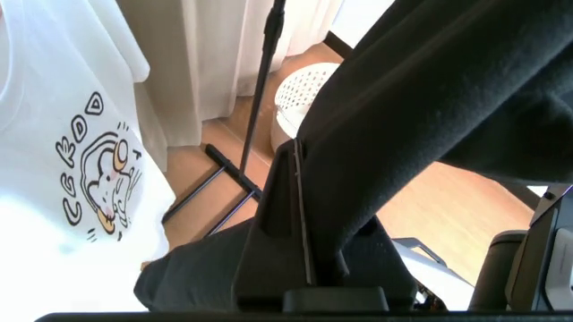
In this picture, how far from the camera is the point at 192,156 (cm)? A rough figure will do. 124
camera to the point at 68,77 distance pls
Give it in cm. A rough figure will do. 33
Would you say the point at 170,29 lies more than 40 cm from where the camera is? Yes
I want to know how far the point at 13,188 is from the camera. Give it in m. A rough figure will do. 0.24
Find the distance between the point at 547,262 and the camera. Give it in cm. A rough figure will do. 36
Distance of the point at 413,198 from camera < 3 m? Yes
